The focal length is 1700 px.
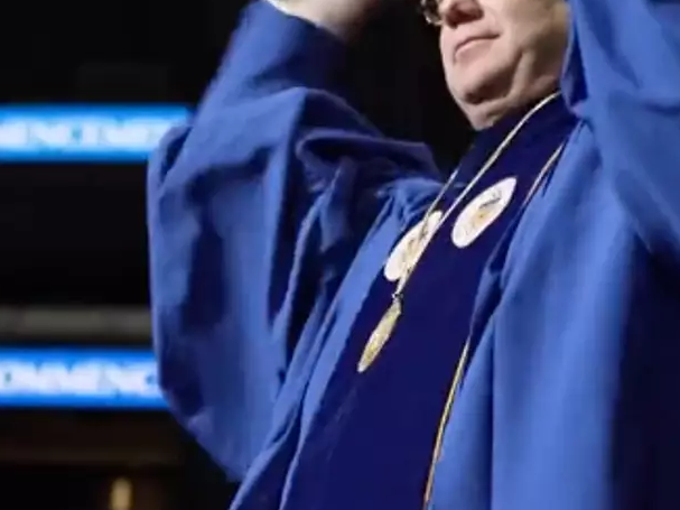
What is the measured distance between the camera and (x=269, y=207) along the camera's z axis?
152cm

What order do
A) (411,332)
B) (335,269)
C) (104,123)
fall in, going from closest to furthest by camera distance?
(411,332) → (335,269) → (104,123)

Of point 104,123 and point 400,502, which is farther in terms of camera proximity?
point 104,123

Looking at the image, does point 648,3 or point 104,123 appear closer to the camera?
point 648,3

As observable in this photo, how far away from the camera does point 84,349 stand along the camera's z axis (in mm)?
10042

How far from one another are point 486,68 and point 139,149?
846cm

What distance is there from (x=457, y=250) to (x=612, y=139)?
245 millimetres

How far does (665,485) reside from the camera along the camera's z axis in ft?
3.35

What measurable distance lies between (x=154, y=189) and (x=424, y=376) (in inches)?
18.3

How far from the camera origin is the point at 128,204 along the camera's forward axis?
34.2ft

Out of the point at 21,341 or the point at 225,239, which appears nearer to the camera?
the point at 225,239

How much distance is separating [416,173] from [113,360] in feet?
28.0

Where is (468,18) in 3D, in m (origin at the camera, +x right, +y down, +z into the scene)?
(0.10, -0.19, 1.34)

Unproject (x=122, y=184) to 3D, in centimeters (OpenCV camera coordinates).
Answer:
(-132, -43, 1024)

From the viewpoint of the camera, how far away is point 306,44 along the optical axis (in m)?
1.66

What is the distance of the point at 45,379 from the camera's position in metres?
9.99

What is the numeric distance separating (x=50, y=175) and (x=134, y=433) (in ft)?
5.51

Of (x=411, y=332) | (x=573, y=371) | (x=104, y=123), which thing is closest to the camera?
(x=573, y=371)

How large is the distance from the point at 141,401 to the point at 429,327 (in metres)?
8.94

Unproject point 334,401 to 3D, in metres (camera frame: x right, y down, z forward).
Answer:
(0.00, 0.11, 1.31)

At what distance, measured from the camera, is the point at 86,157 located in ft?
32.9

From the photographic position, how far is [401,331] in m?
1.27

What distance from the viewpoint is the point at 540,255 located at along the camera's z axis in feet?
3.64
